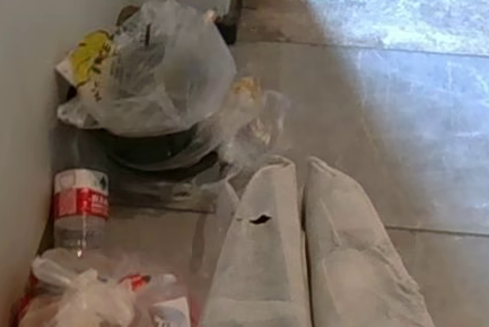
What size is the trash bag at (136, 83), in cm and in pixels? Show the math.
True size ≈ 20.8 cm
Endpoints: (67, 123), (220, 36)
Size in pixels = √((220 − 67)² + (123 − 36)²) = 176 px
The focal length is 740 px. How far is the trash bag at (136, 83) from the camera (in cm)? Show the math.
Depth = focal length × true size ÷ size in pixels = 740 × 20.8 ÷ 176 = 87.5 cm
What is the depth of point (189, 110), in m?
0.816
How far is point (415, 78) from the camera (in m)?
1.145
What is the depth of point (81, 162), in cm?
89.9
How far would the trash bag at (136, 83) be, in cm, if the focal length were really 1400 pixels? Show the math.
Depth = focal length × true size ÷ size in pixels = 1400 × 20.8 ÷ 176 = 165.5 cm
